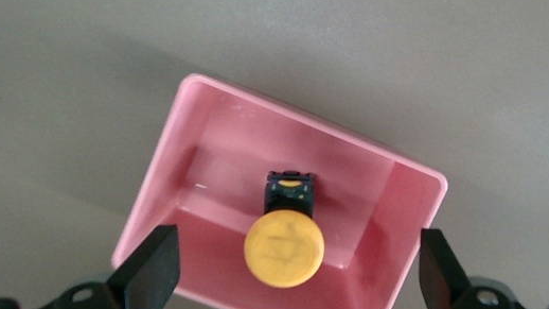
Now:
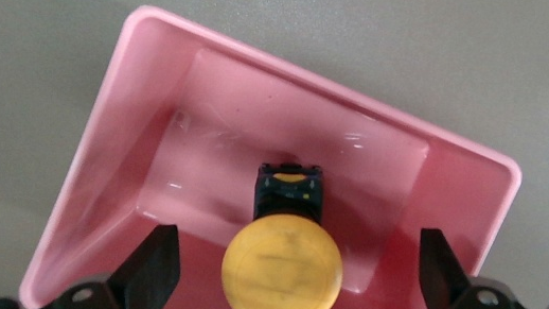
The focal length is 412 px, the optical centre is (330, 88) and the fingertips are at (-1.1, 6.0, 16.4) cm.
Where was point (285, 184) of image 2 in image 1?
[286, 188]
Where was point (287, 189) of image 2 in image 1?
[288, 192]
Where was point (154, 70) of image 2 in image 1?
[195, 111]
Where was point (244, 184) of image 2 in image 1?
[256, 185]
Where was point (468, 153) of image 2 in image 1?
[415, 169]
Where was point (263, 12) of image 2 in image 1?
[271, 59]
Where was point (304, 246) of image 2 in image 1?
[298, 231]
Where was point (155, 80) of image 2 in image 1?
[195, 118]
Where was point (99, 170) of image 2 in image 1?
[159, 181]
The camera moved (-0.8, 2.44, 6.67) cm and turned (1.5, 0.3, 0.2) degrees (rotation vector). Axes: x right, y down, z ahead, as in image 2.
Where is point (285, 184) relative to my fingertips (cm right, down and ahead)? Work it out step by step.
Match in image 1: (286, 188)
Lens distortion: small
Corrected for the turn = (286, 188) rotated by (-1.5, -0.3, -0.2) degrees = (284, 200)
Parallax in y = 200 − 184 = 16 px
Pixels from centre = 200 − 88 = 112 px
Depth = (focal length × move down − pixels from centre × move ahead) / parallax = (412 × 2.44 − 112 × 6.67) / 16 = (1005.28 − 747.04) / 16 = 258.24 / 16 = 16.1 cm
Right of the camera = (x − centre x) × depth / focal length = (285 − 330) × 16.1 / 412 = -1.8 cm
Down from the camera = (y − centre y) × depth / focal length = (184 − 88) × 16.1 / 412 = 3.8 cm
From the fingertips = (right, down, depth) − fingertips = (-1.8, 3.8, 16.1) − (-1.1, 6.0, 16.4) = (-0.7, -2.2, -0.3) cm
Between the fingers? no
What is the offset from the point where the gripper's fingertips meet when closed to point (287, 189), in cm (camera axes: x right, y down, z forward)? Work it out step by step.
Match in image 1: (288, 192)
Lens distortion: small
Corrected for the turn = (288, 192) rotated by (-1.5, -0.3, -0.2) degrees = (286, 204)
Parallax in y = 204 − 189 = 15 px
Pixels from centre = 204 − 88 = 116 px
Depth = (focal length × move down − pixels from centre × move ahead) / parallax = (412 × 2.44 − 116 × 6.67) / 15 = (1005.28 − 773.72) / 15 = 231.56 / 15 = 15.4 cm
Right of the camera = (x − centre x) × depth / focal length = (287 − 330) × 15.4 / 412 = -1.6 cm
Down from the camera = (y − centre y) × depth / focal length = (189 − 88) × 15.4 / 412 = 3.8 cm
From the fingertips = (right, down, depth) − fingertips = (-1.6, 3.8, 15.4) − (-1.1, 6.0, 16.4) = (-0.5, -2.2, -1.0) cm
Between the fingers? no
